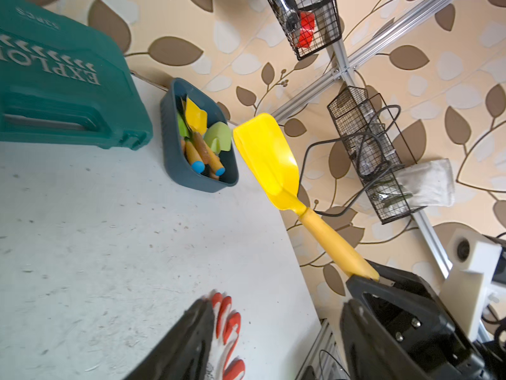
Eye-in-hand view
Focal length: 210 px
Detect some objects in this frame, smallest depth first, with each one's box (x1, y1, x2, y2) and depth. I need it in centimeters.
red object: [297, 11, 315, 48]; 36.3 cm
black wire basket: [268, 0, 342, 61]; 36.5 cm
dark teal plastic container: [161, 78, 239, 193]; 40.7 cm
white plastic bag: [394, 159, 455, 207]; 57.9 cm
black wire basket: [327, 86, 422, 224]; 68.1 cm

